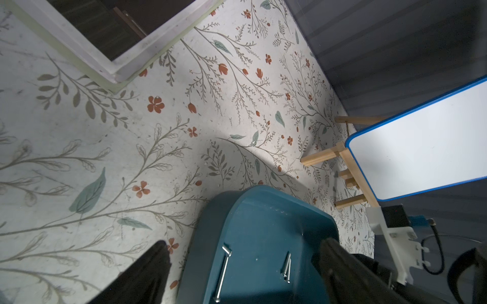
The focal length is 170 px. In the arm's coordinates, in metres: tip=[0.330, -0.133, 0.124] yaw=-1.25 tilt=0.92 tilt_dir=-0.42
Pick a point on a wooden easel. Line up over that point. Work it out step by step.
Wooden easel: at (352, 175)
Going straight down, the gripper lands at: (173, 217)
Error right in the image ≈ 0.283 m
Error up in the image ≈ 0.044 m
Image right, in the arm's axes = (cos(yaw), sin(yaw)) = (cos(-1.25), sin(-1.25)) = (0.315, -0.949)
Image up, in the arm's axes = (-sin(yaw), cos(yaw)) = (0.949, 0.315)
Move = error right · image right + error up · image up = 0.283 · (0.315, -0.949) + 0.044 · (0.949, 0.315) = (0.131, -0.255) m
Goal = tip + move = (0.330, -0.133) + (0.131, -0.255) = (0.461, -0.388) m
Length of the move = √(0.131² + (-0.255)²) = 0.287 m
Lined up before moving (within 0.02 m)? 0.287 ≥ 0.02, so no
